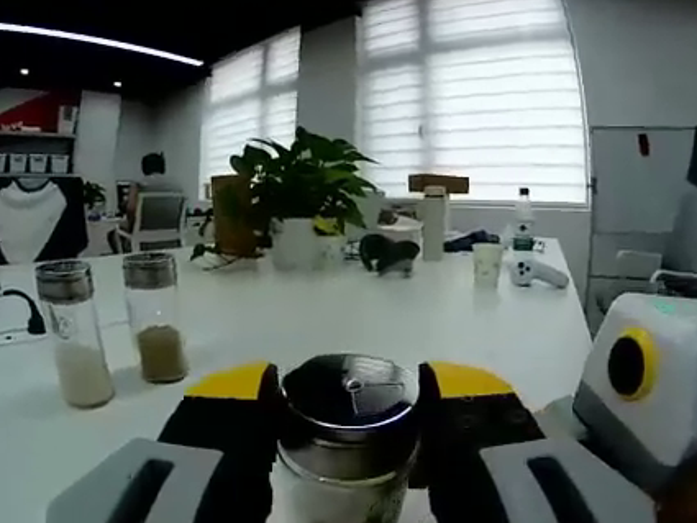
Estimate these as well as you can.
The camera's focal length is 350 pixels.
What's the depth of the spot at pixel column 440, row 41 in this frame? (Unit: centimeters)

roughly 203.9 cm

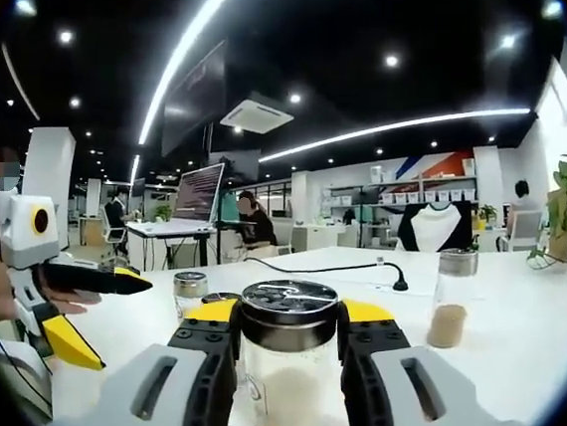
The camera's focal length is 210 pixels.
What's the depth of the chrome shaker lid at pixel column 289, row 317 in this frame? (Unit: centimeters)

roughly 9.0 cm

